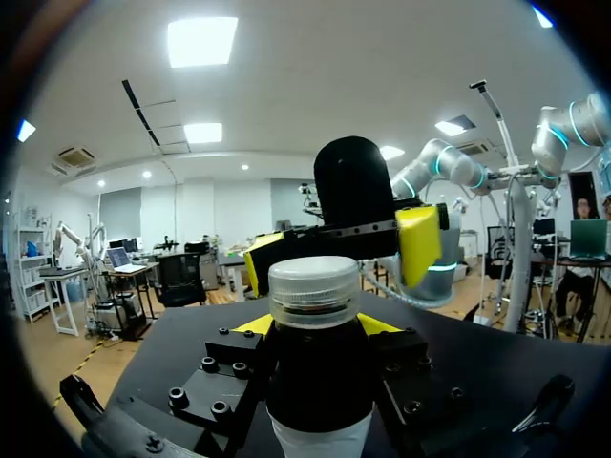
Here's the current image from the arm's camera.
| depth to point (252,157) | 318.9 cm |
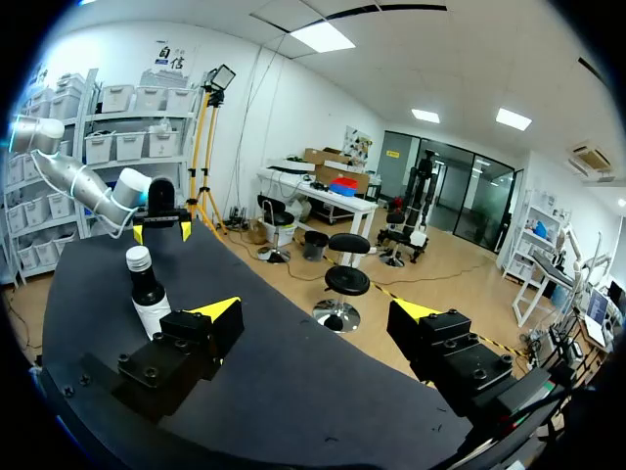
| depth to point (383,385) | 28.1 cm |
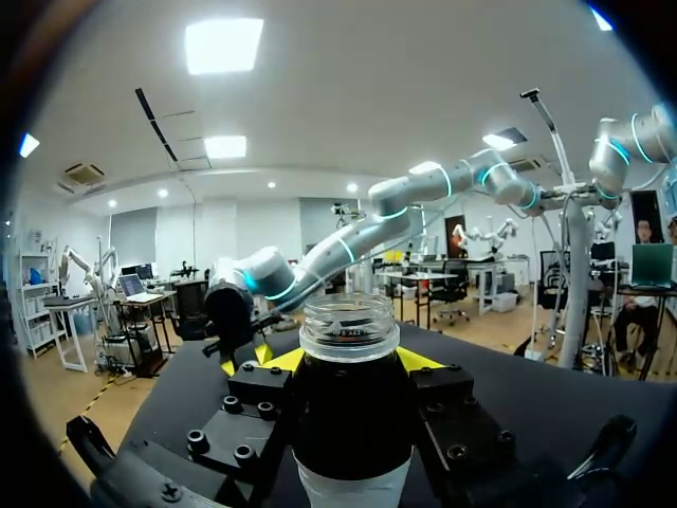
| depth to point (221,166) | 267.1 cm |
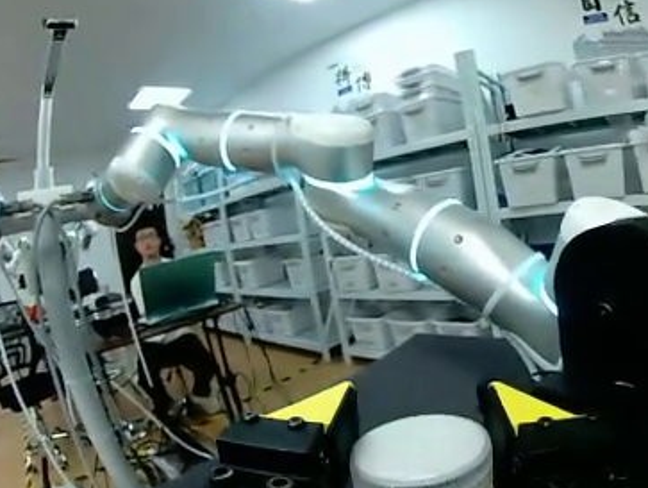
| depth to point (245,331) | 324.0 cm |
